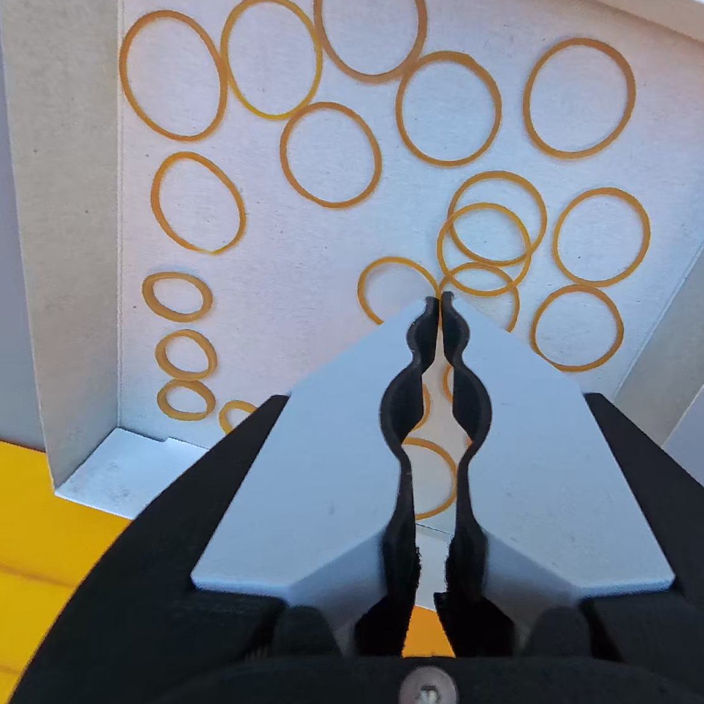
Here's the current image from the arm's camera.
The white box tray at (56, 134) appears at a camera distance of 14.1 cm.
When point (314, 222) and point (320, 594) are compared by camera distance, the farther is point (314, 222).
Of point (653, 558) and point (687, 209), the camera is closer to point (653, 558).
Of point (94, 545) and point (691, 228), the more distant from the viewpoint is point (94, 545).
